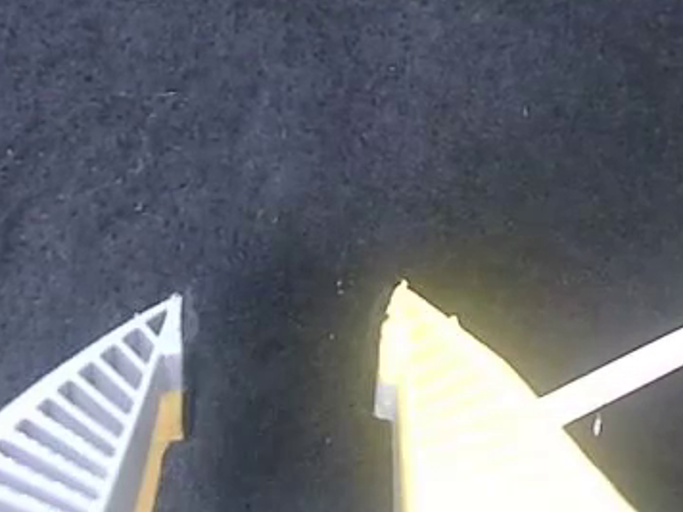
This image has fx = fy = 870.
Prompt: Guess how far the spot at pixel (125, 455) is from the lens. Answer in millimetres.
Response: 101

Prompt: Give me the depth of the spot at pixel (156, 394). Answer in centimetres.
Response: 12

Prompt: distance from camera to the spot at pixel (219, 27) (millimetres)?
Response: 150

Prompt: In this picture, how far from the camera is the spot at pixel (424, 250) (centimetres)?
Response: 16

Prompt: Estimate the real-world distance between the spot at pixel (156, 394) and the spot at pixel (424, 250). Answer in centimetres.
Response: 6

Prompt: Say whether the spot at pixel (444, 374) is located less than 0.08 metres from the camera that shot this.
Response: No.

